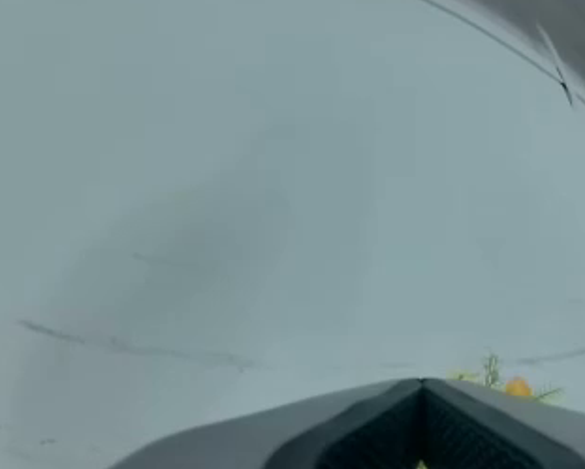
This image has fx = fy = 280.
Prompt: What's the distance from my viewpoint to the spot at column 273, row 373?
Response: About 326 millimeters from the camera.

Prompt: Order the spot at column 441, row 353 and the spot at column 379, row 17 by distance to the camera: which is closest?
Response: The spot at column 441, row 353 is nearer the lens.

Prompt: In this image, is the spot at column 363, row 200 over 200 millimeters away from the camera? Yes or no?
Response: yes

